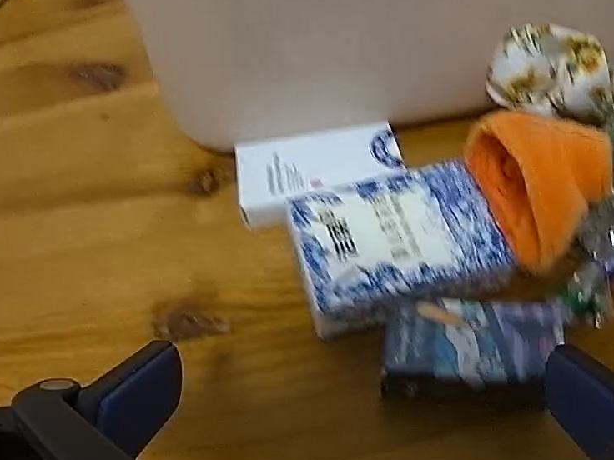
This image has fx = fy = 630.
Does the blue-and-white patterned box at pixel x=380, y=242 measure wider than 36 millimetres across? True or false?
True

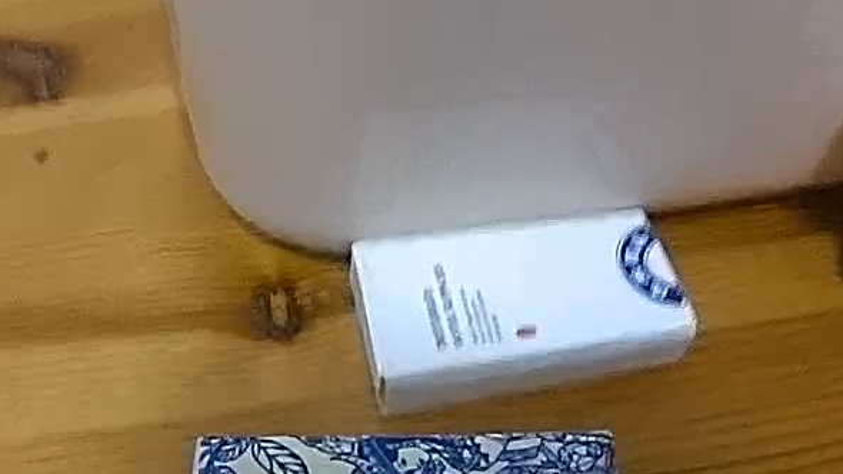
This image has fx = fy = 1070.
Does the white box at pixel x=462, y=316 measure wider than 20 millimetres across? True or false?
True

